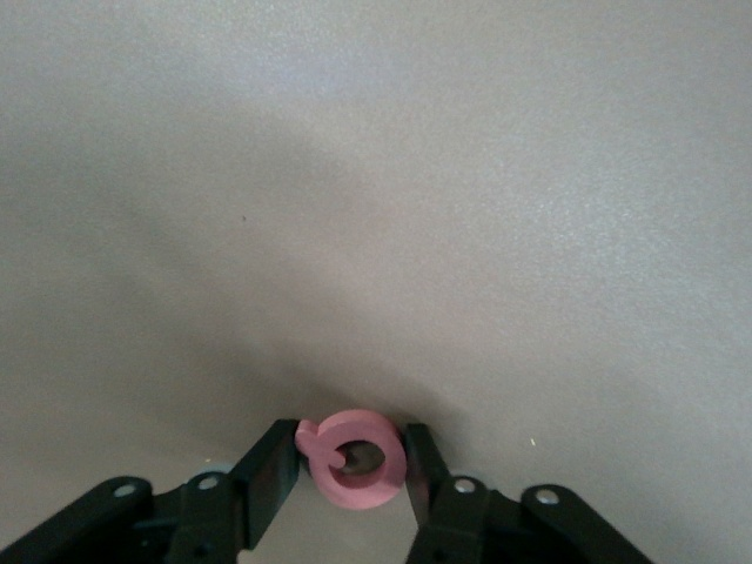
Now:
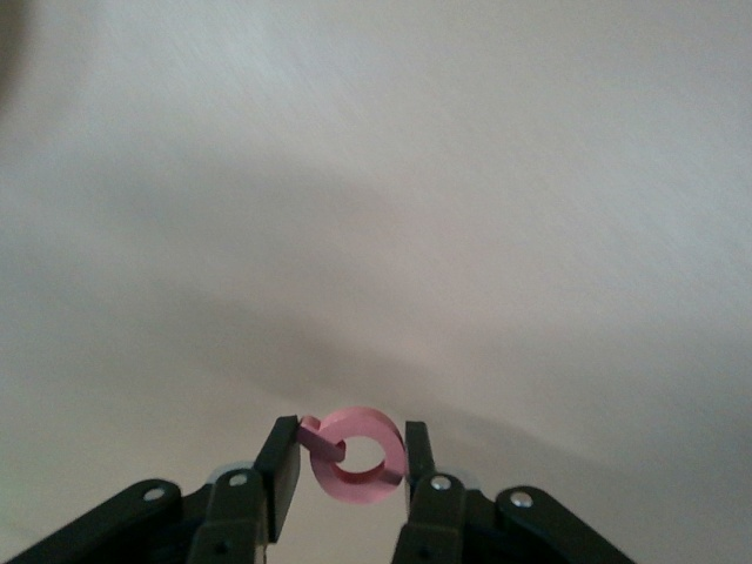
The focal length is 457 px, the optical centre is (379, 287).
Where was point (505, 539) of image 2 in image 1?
on the gripper
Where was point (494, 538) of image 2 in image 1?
on the gripper
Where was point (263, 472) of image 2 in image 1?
on the gripper
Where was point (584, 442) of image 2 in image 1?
[499, 48]
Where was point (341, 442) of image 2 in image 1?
moved
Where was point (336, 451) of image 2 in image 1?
moved
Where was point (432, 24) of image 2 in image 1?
out of view
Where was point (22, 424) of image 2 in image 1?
out of view
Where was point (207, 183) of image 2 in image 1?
out of view
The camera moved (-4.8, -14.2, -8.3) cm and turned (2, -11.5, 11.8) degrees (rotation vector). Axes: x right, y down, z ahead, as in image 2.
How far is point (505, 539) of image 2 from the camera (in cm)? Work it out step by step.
In image 1: it moves with the camera, so can't triangulate
Depth ≈ 10.4 cm
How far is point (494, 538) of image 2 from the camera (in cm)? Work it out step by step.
In image 1: it moves with the camera, so can't triangulate
Depth ≈ 10.5 cm
